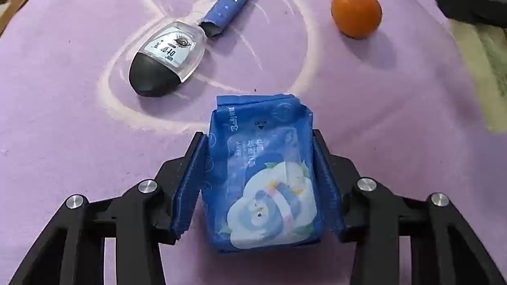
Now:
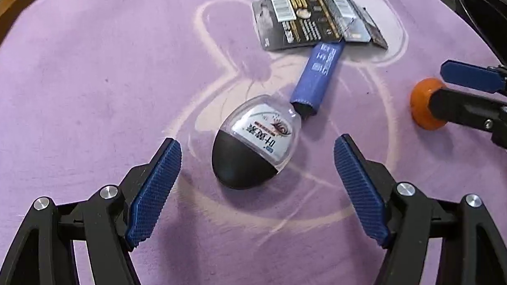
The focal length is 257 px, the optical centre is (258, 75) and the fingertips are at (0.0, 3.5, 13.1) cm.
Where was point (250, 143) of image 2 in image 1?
[156, 56]
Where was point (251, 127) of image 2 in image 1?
[157, 44]
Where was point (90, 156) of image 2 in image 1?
[53, 96]
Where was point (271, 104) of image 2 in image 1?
[180, 27]
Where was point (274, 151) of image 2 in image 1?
[174, 59]
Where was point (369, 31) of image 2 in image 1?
out of view
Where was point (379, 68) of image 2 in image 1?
out of view
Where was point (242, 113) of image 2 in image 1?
[155, 37]
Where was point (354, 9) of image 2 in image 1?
out of view
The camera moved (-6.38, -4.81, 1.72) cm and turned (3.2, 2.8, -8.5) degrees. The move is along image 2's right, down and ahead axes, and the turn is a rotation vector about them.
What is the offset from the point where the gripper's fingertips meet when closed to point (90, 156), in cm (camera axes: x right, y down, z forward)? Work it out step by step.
In image 1: (53, 96)
Lens distortion: too large to triangulate
Estimated depth: about 12.2 cm
Right of the camera: about -9.9 cm
Down from the camera: about 4.8 cm
Offset = (right, down, depth) - fingertips = (-9.9, 4.8, 12.2) - (0.0, 3.5, 13.1) = (-9.9, 1.3, -0.9) cm
Would closing now pinch that exact spot? no
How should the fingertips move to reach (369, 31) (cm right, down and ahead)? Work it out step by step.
In image 1: out of view, so can't triangulate
Estimated depth: about 20.8 cm
Right of the camera: about 9.7 cm
Down from the camera: about -3.9 cm
Offset = (right, down, depth) - fingertips = (9.7, -3.9, 20.8) - (0.0, 3.5, 13.1) = (9.7, -7.4, 7.7) cm
Would closing now pinch that exact spot? no
